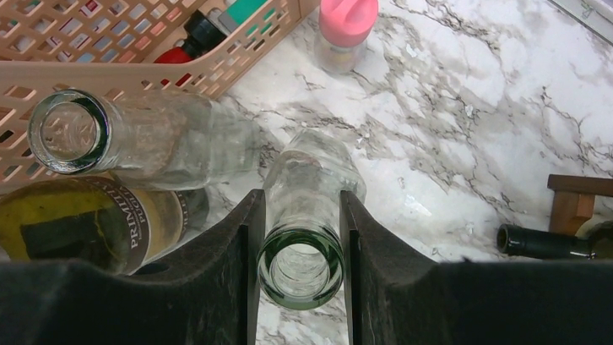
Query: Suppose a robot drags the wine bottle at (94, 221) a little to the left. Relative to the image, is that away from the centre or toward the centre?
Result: away from the centre
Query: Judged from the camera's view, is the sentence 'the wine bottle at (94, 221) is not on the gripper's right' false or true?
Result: true
